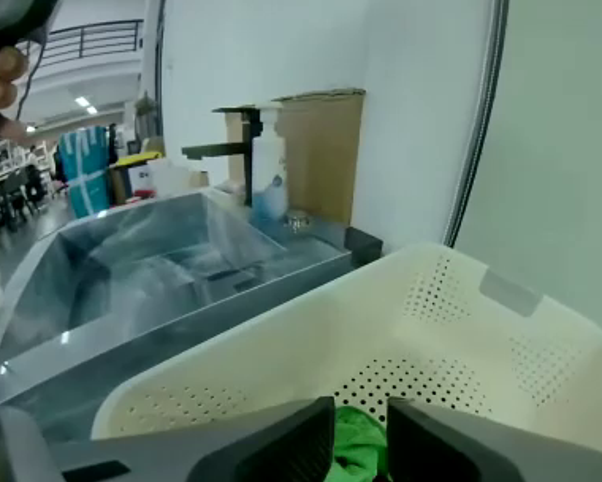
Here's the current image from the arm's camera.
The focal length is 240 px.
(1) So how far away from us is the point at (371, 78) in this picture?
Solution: about 30.4 centimeters
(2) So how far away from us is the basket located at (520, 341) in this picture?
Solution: about 18.6 centimeters
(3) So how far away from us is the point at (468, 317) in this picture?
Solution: about 24.1 centimeters
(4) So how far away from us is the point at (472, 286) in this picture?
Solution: about 23.4 centimeters
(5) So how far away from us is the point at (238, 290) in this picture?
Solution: about 21.9 centimeters
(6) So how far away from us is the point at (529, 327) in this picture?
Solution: about 17.7 centimeters
